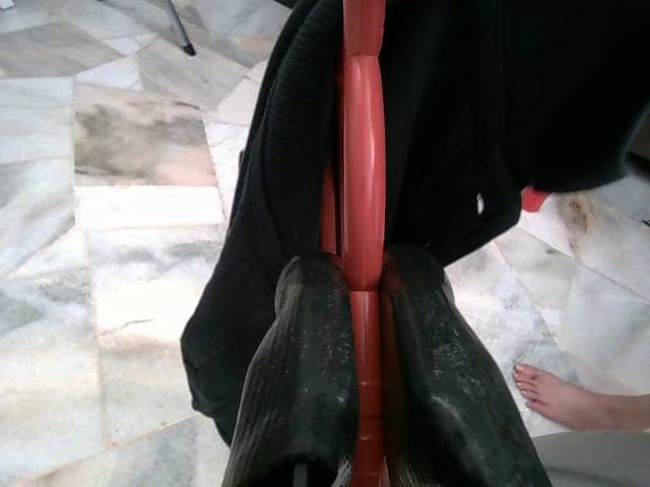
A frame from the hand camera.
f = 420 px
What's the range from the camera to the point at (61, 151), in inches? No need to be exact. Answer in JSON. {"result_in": 37}
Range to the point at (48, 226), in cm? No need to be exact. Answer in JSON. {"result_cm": 84}
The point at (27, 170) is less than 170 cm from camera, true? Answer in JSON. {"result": true}
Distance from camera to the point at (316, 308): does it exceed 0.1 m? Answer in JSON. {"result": false}
